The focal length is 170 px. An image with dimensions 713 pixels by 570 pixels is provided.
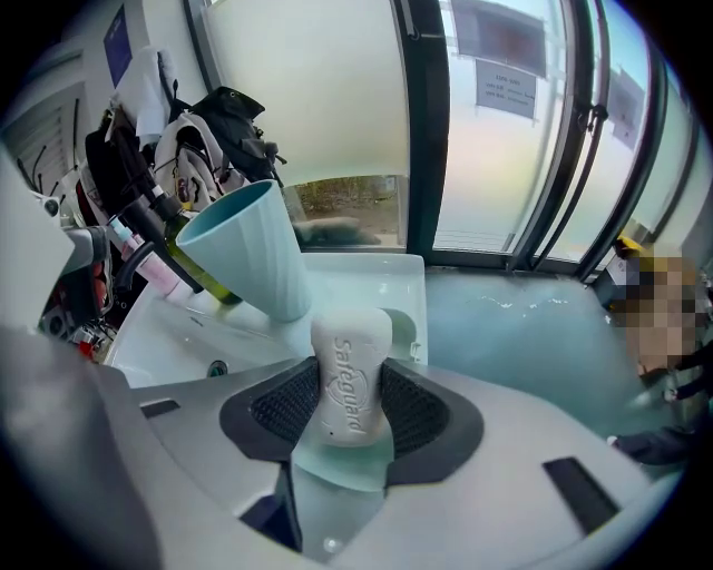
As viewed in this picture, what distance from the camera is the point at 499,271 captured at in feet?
3.370

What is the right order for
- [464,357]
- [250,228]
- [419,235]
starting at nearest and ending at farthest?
[250,228]
[464,357]
[419,235]

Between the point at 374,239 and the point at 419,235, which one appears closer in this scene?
the point at 419,235

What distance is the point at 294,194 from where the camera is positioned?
3.343ft

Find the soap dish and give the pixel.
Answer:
(403, 331)

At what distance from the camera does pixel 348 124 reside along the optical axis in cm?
61.7

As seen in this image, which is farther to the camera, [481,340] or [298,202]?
[298,202]

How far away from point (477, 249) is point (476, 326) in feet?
1.751

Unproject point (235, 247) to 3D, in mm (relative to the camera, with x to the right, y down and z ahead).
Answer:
(-68, -17, 83)

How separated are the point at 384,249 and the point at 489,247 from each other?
2.498 ft

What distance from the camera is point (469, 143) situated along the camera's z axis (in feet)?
1.803

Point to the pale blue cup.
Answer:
(251,262)

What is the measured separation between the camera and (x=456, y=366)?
74.6 centimetres

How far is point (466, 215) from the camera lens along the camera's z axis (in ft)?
2.791

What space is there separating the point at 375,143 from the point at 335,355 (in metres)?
0.914

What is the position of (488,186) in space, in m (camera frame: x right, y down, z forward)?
(0.712, -0.487, 0.680)

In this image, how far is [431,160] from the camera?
2.049 feet

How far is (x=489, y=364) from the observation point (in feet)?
2.307

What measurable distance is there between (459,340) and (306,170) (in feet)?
4.211
